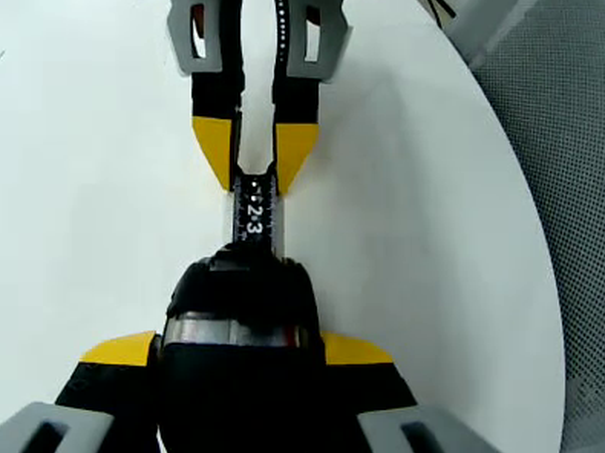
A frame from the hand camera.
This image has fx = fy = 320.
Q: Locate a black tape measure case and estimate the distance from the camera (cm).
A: (x=236, y=369), 7.7 centimeters
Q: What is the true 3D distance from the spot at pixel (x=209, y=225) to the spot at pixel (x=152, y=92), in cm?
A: Around 13.0 centimeters
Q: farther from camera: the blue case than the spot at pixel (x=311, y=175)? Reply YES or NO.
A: Not in view
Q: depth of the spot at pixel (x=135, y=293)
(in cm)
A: Around 15.3 centimeters
